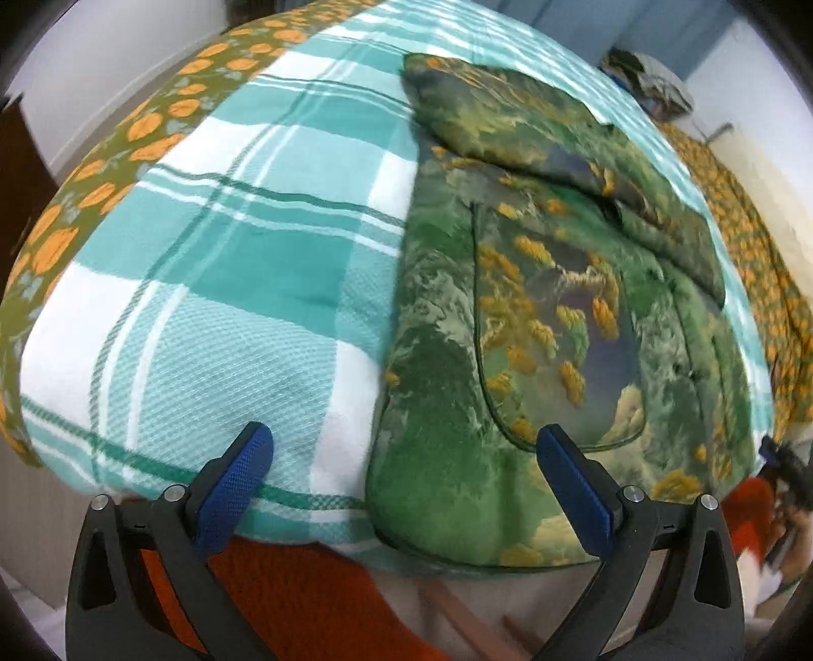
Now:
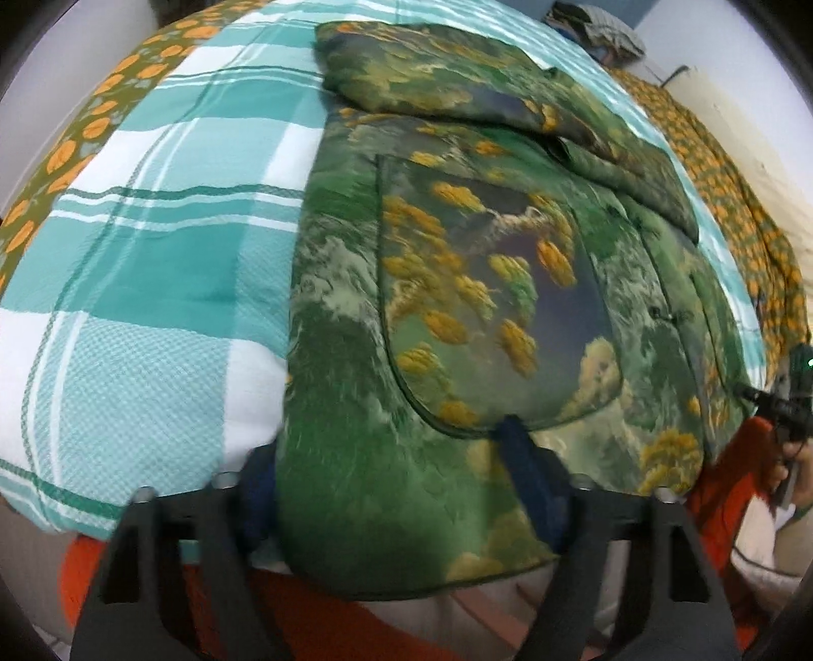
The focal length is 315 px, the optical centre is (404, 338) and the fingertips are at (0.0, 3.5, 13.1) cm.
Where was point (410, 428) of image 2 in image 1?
[491, 436]
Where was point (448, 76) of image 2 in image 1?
[528, 131]
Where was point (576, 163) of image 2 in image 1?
[627, 227]
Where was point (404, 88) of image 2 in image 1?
[491, 138]
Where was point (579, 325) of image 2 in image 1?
[617, 372]
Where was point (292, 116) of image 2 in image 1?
[388, 144]
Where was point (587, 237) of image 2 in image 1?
[630, 297]
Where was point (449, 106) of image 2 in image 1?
[527, 161]
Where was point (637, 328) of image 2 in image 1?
[662, 380]
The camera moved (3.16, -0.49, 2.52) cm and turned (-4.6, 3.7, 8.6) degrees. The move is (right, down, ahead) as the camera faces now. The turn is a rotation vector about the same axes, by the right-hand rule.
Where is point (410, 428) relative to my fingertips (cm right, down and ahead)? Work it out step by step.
In image 1: (491, 436)
Lens distortion: too large to triangulate
Estimated depth ~ 10.5 cm
Right of the camera = (x - centre x) * depth / focal length = (410 - 404) * 10.5 / 315 = 0.2 cm
Down from the camera = (y - centre y) * depth / focal length = (428 - 338) * 10.5 / 315 = 3.0 cm
From the fingertips = (right, down, depth) - fingertips = (0.2, 3.0, 10.5) - (0.0, 3.5, 13.1) = (0.2, -0.5, -2.6) cm
Between the fingers? maybe
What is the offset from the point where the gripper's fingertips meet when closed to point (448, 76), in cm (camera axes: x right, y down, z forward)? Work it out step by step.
In image 1: (528, 131)
Lens distortion: too large to triangulate
Estimated depth ~ 18.7 cm
Right of the camera ~ 3.6 cm
Down from the camera ~ -21.3 cm
From the fingertips = (right, down, depth) - fingertips = (3.6, -21.3, 18.7) - (0.0, 3.5, 13.1) = (3.6, -24.8, 5.6) cm
Between the fingers? no
